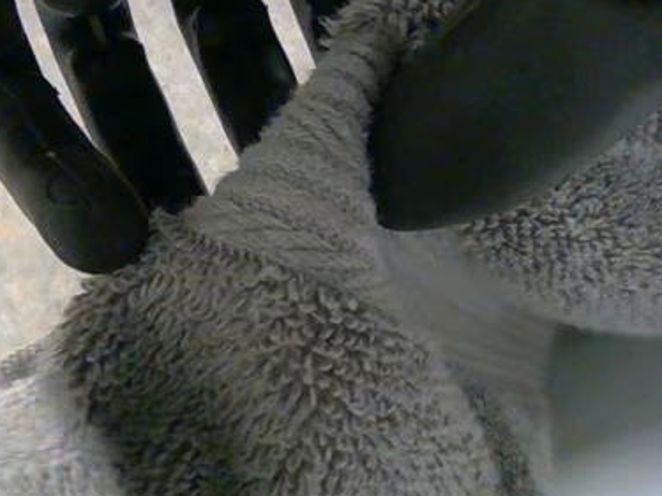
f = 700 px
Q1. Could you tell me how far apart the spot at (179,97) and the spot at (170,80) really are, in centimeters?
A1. 1.9 centimetres

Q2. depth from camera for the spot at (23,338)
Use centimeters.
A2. 65.0 centimetres

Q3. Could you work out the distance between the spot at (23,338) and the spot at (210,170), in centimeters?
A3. 24.7 centimetres

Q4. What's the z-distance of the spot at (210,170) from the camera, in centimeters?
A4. 70.9 centimetres

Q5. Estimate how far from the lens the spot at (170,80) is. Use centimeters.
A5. 67.5 centimetres

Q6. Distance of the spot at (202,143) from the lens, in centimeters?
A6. 70.1 centimetres

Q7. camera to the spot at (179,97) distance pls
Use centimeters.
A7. 68.3 centimetres

